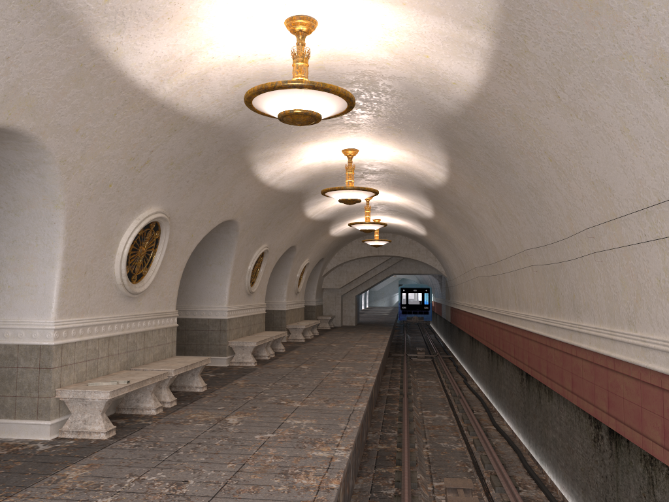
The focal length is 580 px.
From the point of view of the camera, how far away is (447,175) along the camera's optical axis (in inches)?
382

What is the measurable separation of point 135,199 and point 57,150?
5.82ft

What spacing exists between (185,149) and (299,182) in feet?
15.0

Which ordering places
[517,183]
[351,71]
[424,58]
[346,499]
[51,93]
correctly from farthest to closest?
[517,183], [351,71], [424,58], [346,499], [51,93]

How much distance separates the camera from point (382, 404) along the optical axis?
13.3 metres

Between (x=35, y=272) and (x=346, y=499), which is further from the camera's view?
(x=35, y=272)

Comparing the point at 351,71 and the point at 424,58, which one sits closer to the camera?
the point at 424,58

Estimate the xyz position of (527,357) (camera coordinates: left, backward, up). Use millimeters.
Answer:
(-3054, -9165, -1679)

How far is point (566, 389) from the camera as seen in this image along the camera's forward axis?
6.95 meters

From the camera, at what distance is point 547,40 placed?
13.2 ft

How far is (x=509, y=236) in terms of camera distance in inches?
359

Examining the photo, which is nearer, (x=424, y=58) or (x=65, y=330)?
(x=424, y=58)

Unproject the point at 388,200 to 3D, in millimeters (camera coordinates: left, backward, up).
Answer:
(-1436, -15431, 1331)

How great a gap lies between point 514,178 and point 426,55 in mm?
2256

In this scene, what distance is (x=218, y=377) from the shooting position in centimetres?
1040

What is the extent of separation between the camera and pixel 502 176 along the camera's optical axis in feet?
24.3

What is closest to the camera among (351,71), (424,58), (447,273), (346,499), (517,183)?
(346,499)

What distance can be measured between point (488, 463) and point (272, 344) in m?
7.53

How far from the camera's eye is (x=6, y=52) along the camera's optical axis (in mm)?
4111

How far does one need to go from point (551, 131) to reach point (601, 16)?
1841 mm

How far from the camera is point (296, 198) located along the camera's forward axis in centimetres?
1271

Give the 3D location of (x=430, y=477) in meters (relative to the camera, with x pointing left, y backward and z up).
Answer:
(-1.41, -8.47, -3.31)

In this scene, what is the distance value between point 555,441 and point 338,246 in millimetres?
15952
